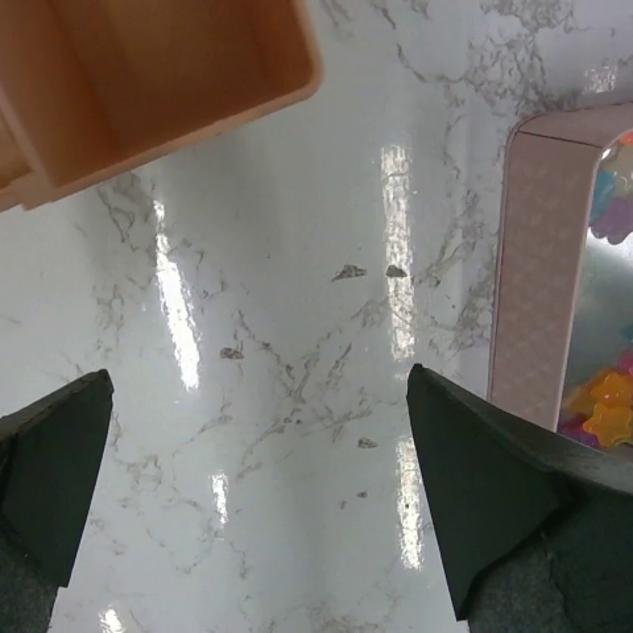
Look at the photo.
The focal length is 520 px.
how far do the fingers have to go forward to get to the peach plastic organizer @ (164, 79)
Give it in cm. 9.9 cm
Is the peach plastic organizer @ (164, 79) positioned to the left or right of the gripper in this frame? left
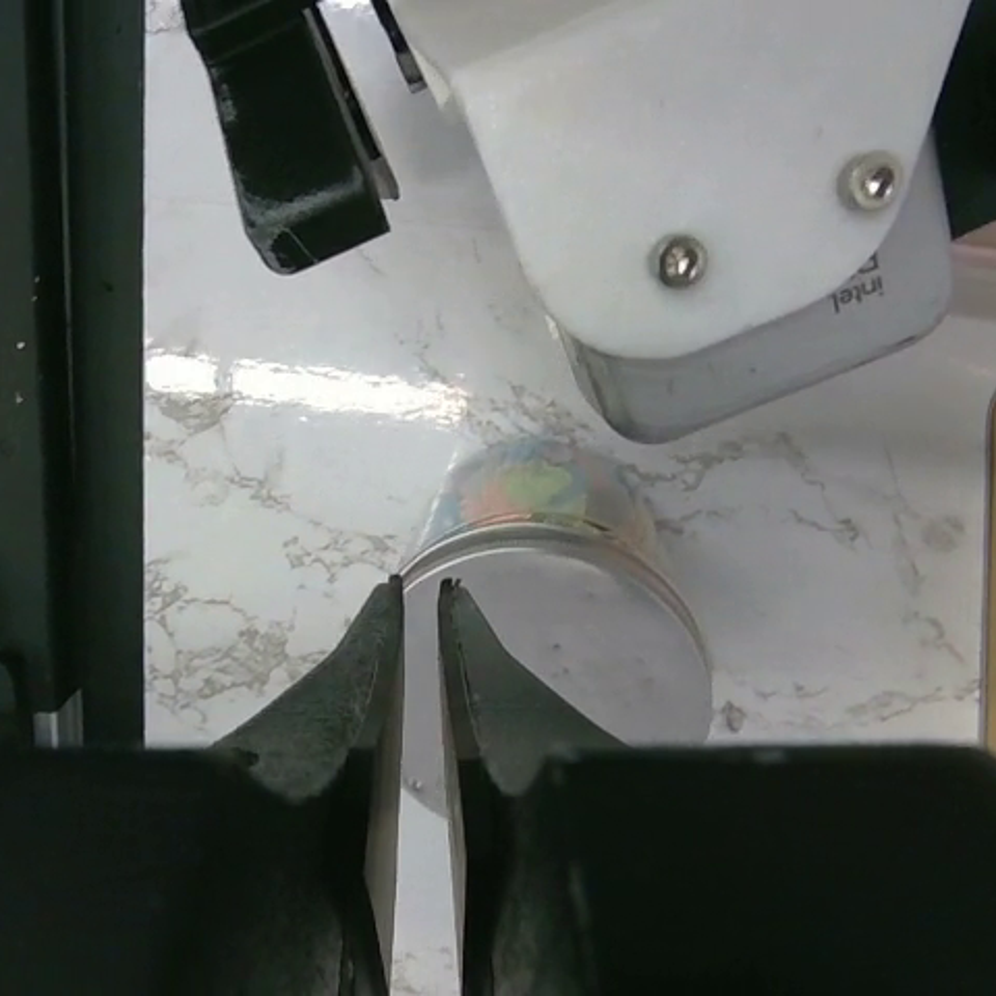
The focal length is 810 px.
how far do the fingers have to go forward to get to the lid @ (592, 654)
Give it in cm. 1.3 cm
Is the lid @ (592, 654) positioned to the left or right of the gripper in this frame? right
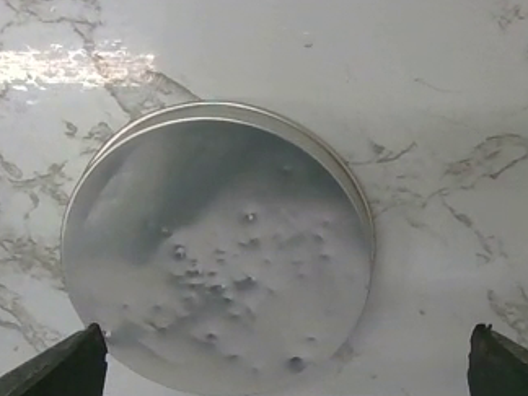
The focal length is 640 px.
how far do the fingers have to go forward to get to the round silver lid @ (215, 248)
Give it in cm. 3.5 cm
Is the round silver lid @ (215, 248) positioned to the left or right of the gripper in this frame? left
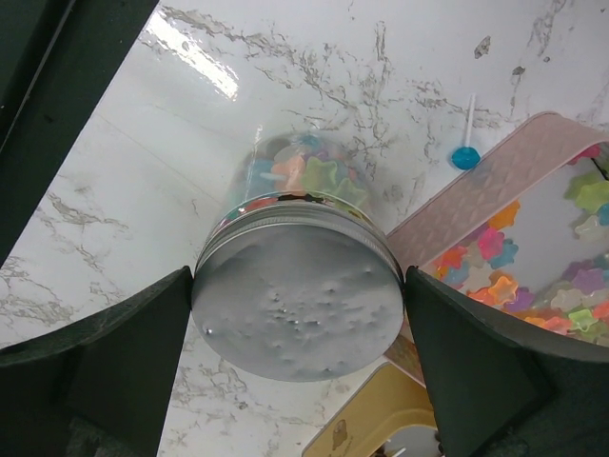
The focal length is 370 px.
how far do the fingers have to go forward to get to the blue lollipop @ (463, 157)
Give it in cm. 9.1 cm
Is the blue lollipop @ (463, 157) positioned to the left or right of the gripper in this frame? right
